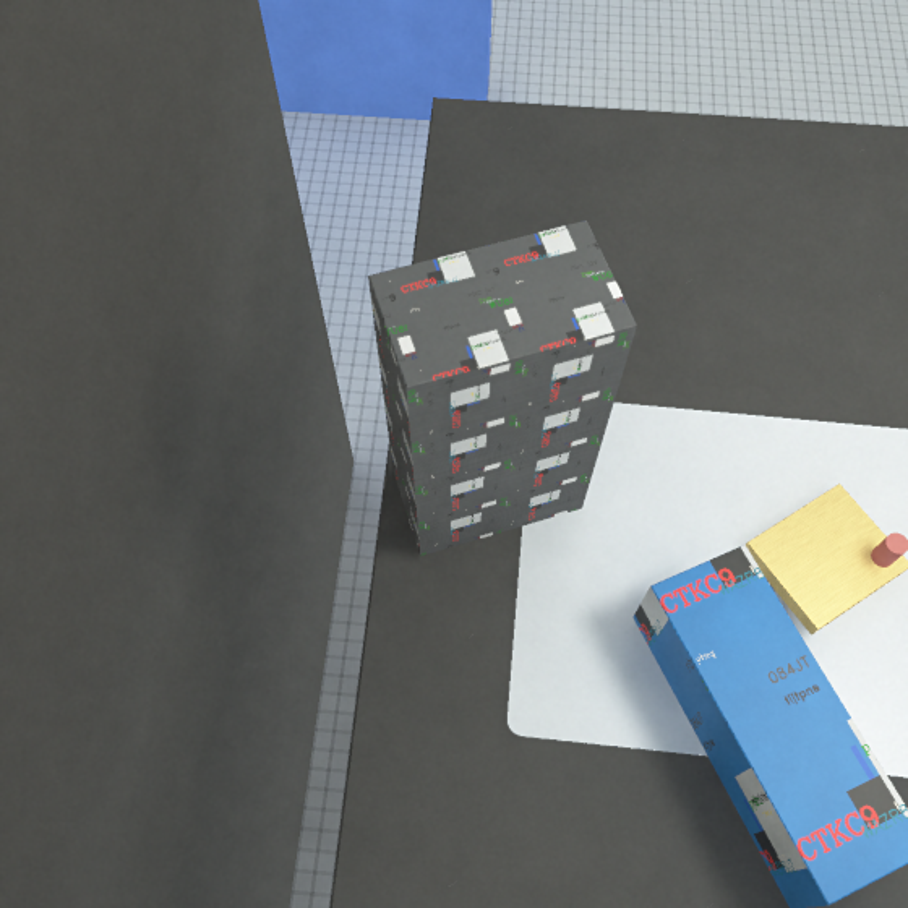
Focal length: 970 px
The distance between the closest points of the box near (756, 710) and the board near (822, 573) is 1.2 inches.
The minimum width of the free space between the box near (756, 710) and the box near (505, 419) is 3.7 inches.
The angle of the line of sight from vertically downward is 27°.
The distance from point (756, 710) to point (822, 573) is 6.1 inches.
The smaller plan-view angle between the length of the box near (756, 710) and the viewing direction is 24°.
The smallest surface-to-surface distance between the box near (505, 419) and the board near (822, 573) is 5.0 inches.
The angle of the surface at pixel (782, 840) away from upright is 1°.
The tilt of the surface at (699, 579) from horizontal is 0°.
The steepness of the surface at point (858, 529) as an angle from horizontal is 0°.
